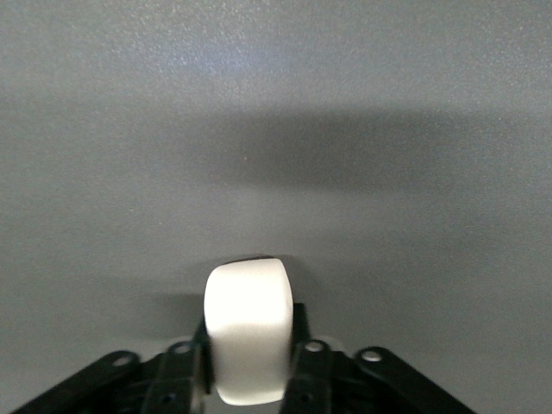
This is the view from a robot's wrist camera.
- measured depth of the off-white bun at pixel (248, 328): 5 inches
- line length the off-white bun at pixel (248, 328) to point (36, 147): 4 inches
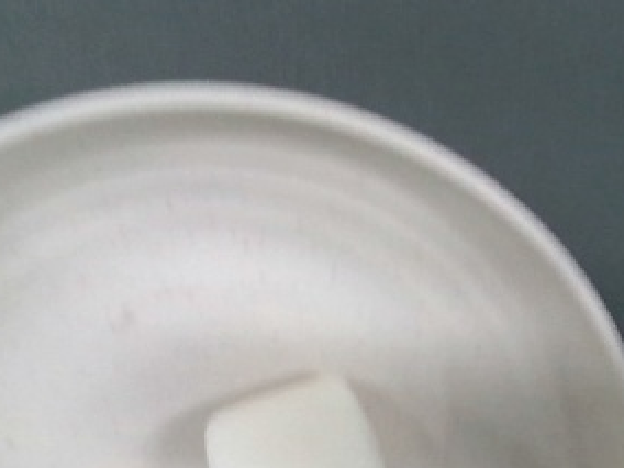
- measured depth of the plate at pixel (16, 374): 7 inches
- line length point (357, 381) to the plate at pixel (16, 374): 3 inches
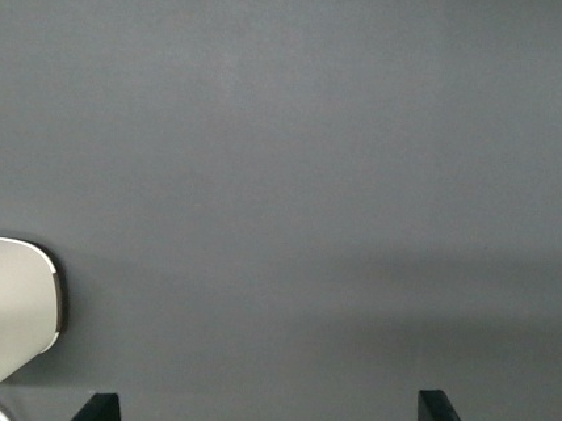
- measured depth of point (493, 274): 21 inches
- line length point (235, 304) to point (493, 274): 11 inches
